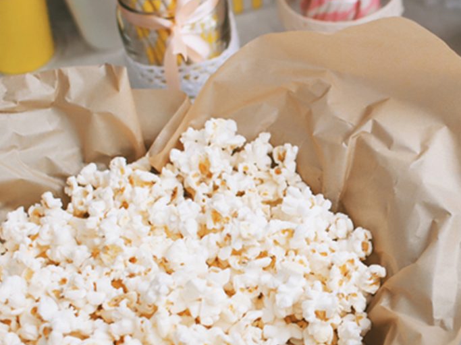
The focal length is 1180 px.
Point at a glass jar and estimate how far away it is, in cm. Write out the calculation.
Pixel: (175, 23)
Edge pixels: (120, 30), (228, 17)
Size in pixels = sqrt((228 - 120)^2 + (30 - 17)^2) = 109 px
Actual size ≈ 8.6 cm
Depth = focal length * actual size / size in pixels = 1180 * 8.6 / 109 = 93.1 cm
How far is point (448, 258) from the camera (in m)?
0.775
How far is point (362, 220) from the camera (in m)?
0.843
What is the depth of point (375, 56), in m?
0.836
